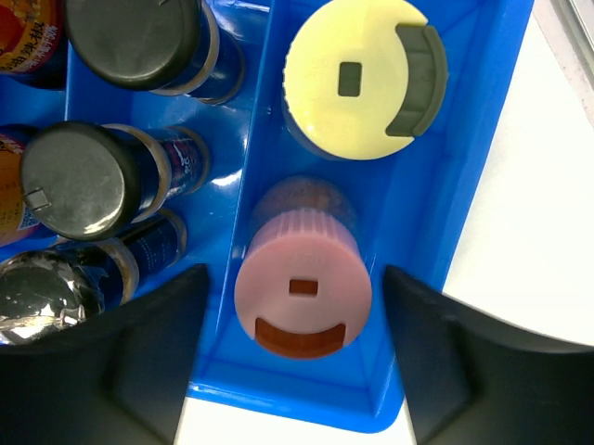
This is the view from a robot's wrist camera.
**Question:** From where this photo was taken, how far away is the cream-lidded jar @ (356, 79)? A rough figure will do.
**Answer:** 103 millimetres.

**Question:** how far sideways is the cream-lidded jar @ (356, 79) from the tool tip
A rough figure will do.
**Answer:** Right: 18 millimetres.

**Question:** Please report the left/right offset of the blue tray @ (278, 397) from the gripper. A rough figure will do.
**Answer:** Left: 7 millimetres.

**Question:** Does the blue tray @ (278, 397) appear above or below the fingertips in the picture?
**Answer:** Below.

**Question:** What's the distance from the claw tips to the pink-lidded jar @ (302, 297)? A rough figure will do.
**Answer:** 31 millimetres.

